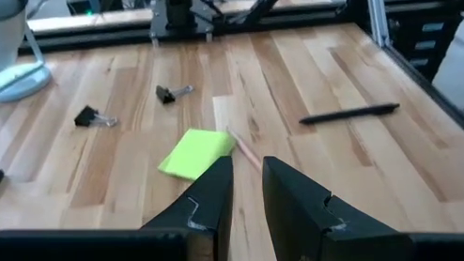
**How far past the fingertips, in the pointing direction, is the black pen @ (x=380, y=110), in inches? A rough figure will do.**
Roughly 12 in ahead of the tips.

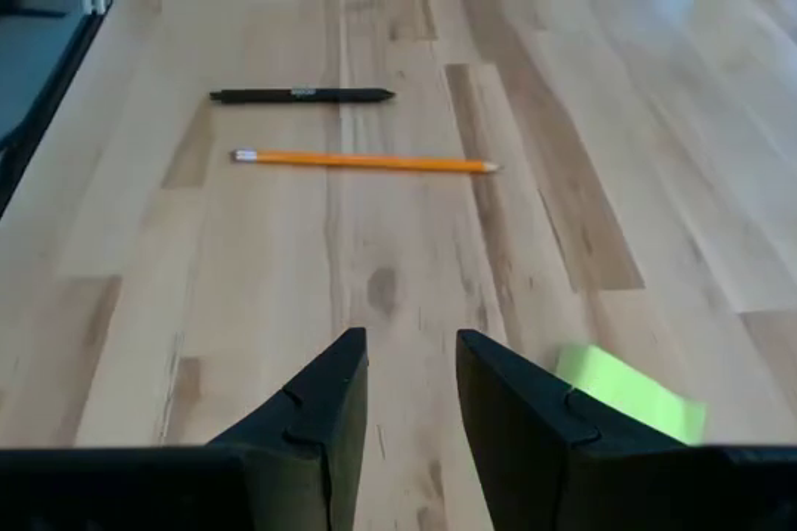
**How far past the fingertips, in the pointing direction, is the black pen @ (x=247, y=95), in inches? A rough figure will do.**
Roughly 12 in ahead of the tips.

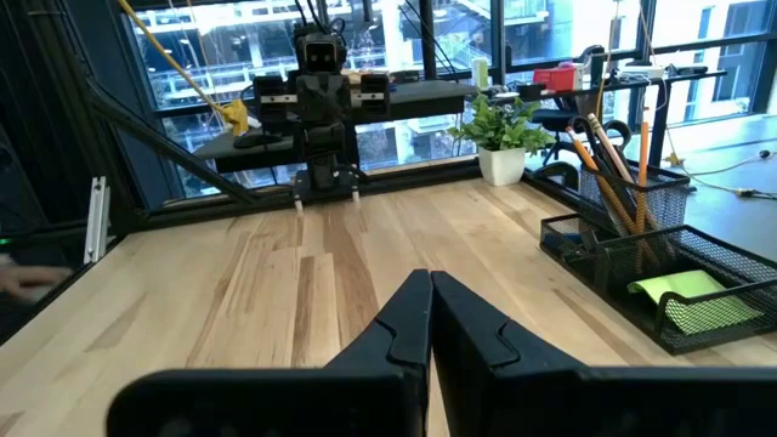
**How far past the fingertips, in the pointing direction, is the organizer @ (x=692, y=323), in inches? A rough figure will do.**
Roughly 7 in ahead of the tips.

